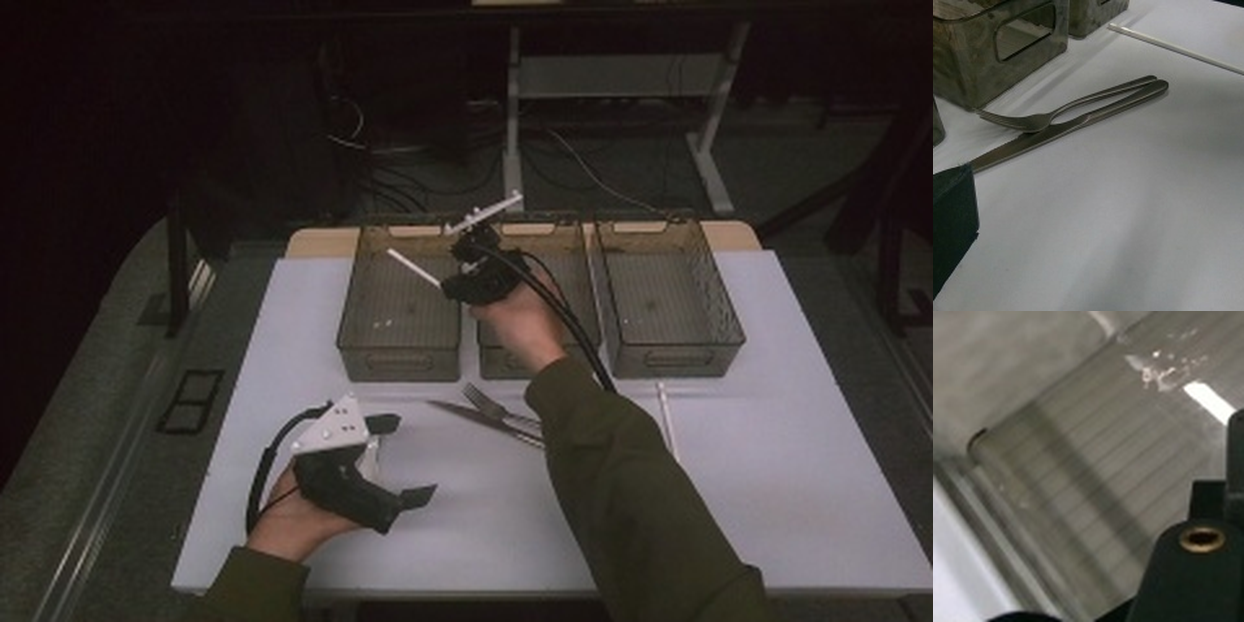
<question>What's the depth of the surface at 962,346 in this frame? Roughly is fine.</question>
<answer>Around 0.23 metres.</answer>
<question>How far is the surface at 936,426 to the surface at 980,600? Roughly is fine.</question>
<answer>Around 0.07 metres.</answer>
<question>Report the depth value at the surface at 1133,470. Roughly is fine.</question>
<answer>Around 0.24 metres.</answer>
